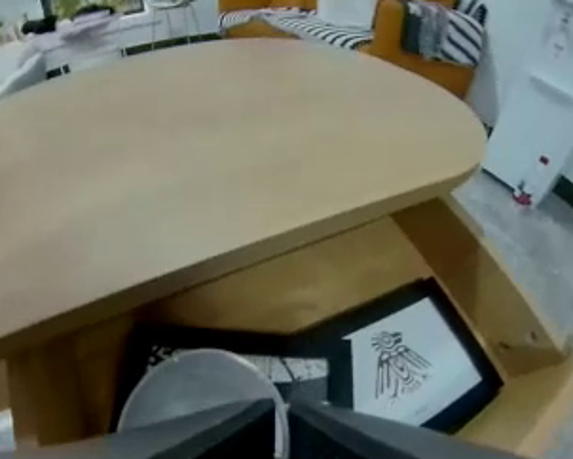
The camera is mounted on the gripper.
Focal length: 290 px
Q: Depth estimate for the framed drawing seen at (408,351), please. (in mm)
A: Estimated at 197 mm.
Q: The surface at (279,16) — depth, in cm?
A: It's 148.1 cm away.
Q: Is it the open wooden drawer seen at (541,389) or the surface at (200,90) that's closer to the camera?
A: The open wooden drawer seen at (541,389) is nearer.
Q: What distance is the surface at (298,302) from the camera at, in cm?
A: Estimated at 22.4 cm.
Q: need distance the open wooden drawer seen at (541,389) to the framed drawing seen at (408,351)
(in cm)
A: About 9.9 cm.
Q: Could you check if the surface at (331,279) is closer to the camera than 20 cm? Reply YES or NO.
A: NO.
